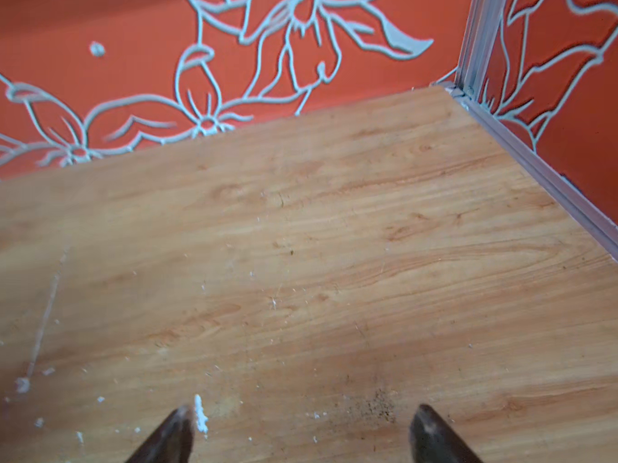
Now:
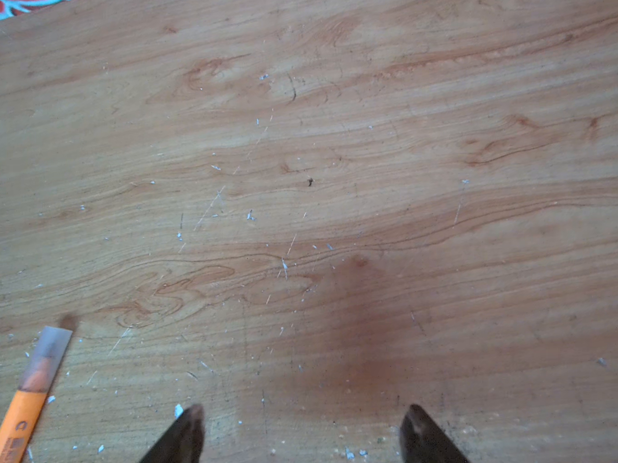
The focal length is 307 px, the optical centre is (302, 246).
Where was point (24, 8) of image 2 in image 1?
[99, 155]
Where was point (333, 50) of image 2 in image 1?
[307, 179]
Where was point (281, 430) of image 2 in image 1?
[270, 404]
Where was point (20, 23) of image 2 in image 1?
[96, 163]
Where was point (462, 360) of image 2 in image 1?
[388, 351]
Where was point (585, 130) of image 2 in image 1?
[454, 220]
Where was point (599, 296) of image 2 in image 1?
[466, 309]
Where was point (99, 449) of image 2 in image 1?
[136, 430]
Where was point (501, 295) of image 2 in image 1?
[410, 312]
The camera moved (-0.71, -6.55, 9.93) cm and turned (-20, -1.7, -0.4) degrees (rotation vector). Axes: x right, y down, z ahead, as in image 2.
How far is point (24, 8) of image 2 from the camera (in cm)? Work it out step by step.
Same point in image 1: (99, 155)
Lens distortion: small, but non-square pixels can throw off triangulation
Depth by eye ≈ 37.5 cm
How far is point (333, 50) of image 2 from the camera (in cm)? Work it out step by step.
Same point in image 1: (307, 179)
Lens distortion: small, but non-square pixels can throw off triangulation
Depth by eye ≈ 25.2 cm
